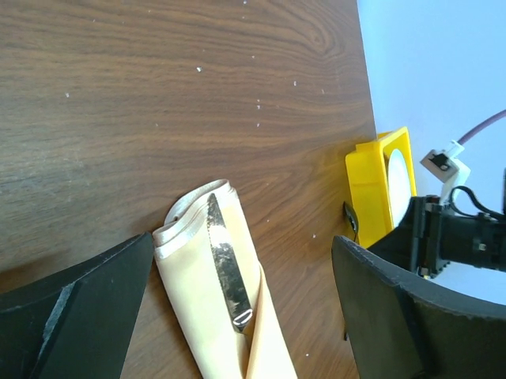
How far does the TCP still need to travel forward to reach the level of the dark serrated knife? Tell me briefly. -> 4.4 cm along the approach axis.
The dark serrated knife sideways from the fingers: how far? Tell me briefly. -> I'd say 1.8 cm to the left.
